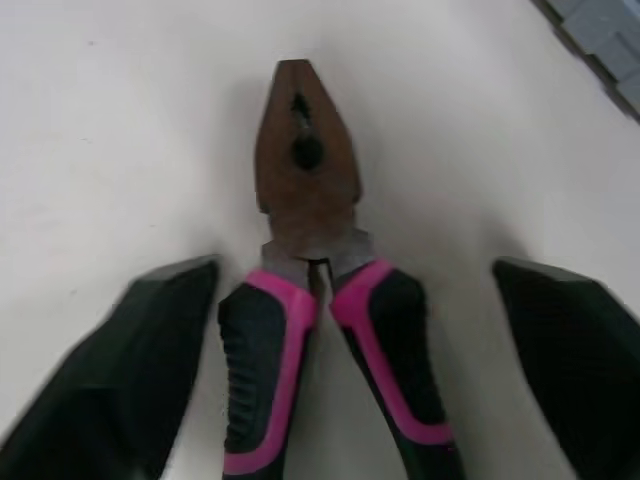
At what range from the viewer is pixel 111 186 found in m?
0.098

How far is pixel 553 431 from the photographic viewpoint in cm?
7.5

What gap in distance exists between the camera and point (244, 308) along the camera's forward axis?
79 mm

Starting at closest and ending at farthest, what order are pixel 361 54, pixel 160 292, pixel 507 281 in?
pixel 160 292
pixel 507 281
pixel 361 54

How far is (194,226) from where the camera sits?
0.098 m

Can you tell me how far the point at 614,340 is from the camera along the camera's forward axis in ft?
0.198

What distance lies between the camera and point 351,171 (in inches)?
3.50

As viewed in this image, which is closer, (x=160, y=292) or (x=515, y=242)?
(x=160, y=292)

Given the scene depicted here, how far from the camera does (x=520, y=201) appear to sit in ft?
0.360

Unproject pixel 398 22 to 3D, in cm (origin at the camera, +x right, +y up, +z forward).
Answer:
(2.4, 6.5, 11.7)

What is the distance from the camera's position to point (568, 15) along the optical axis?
4.66 inches

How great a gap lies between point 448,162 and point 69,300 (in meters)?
0.103

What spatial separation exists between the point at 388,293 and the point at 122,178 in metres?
0.072

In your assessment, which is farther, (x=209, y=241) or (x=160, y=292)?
(x=209, y=241)

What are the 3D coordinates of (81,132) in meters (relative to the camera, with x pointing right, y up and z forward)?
(-0.061, 0.027, 0.100)

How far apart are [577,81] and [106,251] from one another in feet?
0.468

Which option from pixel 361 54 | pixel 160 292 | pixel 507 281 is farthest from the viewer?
pixel 361 54

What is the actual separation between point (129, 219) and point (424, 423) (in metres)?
0.082

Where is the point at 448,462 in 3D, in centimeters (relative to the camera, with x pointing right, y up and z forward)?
(2.5, -4.4, 7.7)

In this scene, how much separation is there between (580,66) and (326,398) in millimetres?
123

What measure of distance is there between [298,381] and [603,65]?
130 millimetres

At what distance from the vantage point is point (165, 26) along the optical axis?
109mm

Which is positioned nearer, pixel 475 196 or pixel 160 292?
pixel 160 292
